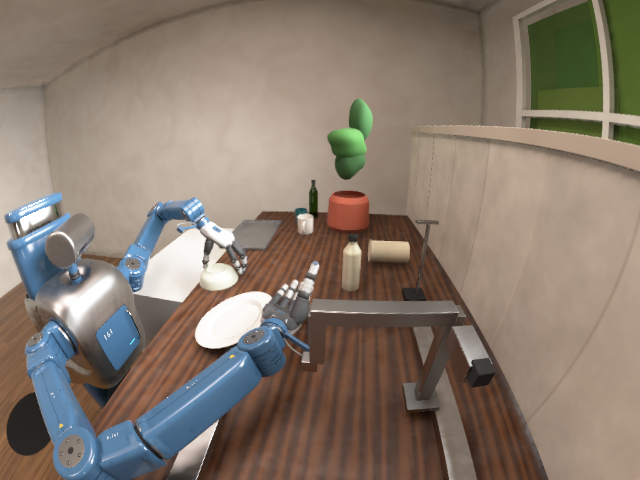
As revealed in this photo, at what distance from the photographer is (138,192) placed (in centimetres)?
278.5

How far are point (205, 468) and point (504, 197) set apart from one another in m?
0.984

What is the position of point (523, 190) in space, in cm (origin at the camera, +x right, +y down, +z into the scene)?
(51.3, -12.5, 52.9)

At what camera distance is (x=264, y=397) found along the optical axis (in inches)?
22.23

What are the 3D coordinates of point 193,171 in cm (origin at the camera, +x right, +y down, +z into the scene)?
(-138.6, -75.1, 263.9)

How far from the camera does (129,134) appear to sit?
2494 millimetres

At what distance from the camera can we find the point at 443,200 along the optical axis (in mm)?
1110

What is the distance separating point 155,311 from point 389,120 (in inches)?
94.15

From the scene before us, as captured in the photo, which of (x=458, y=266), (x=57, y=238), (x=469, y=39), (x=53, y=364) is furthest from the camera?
(x=469, y=39)

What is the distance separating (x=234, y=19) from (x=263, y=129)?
1.280 metres

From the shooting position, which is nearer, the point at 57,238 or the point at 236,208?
the point at 57,238

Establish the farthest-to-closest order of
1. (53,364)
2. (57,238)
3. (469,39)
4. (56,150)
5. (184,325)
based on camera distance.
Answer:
(56,150) → (469,39) → (184,325) → (57,238) → (53,364)

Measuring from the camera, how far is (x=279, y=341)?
53.7 centimetres

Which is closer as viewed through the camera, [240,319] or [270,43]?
[240,319]

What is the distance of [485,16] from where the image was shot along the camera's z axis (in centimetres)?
162.2

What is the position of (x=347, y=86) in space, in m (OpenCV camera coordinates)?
(0.256, -1.431, 2.202)

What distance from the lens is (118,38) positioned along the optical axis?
6.320 ft

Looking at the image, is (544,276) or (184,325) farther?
(184,325)

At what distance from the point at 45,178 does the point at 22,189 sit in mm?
521

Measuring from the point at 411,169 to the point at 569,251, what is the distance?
1393 millimetres

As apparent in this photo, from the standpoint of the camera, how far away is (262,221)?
171.4cm

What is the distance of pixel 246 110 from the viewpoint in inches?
92.73

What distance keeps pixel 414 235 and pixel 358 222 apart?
0.353 m
